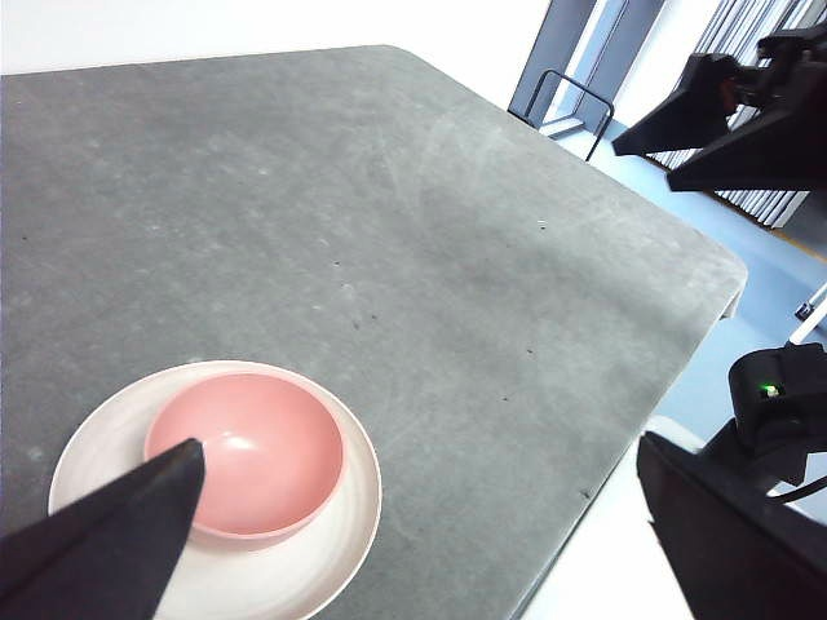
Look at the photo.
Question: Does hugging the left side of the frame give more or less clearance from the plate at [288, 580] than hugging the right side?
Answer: Less.

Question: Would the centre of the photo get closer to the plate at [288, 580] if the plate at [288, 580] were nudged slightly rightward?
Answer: Yes.

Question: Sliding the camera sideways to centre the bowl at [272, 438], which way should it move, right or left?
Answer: Left.

